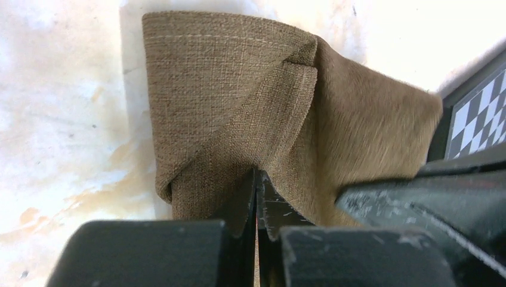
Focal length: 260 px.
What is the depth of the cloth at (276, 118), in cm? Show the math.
Actual size ≈ 12.9 cm
Endpoints: (151, 113), (436, 126)
Size in pixels = √((436 − 151)² + (126 − 113)²) = 285 px
Distance from the camera = focal length × actual size / size in pixels = 260 × 12.9 / 285 = 11.8 cm
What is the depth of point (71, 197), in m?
0.10
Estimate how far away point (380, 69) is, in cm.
20.6
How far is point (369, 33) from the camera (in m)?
0.18
